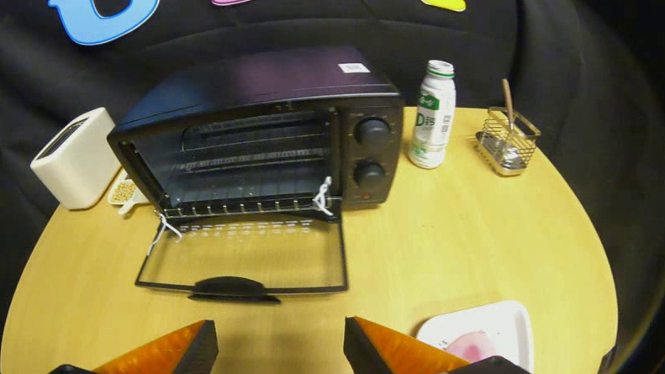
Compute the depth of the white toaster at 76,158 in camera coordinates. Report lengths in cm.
Estimated at 35.4 cm.
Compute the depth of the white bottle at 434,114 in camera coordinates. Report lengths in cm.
Estimated at 38.6 cm.
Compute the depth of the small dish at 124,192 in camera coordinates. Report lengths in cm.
Estimated at 42.5 cm.
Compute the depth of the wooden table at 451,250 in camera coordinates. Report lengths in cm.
Estimated at 34.2 cm.
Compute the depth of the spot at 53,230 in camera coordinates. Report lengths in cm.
Estimated at 38.1 cm.
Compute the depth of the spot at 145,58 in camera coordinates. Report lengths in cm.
Estimated at 49.4 cm.
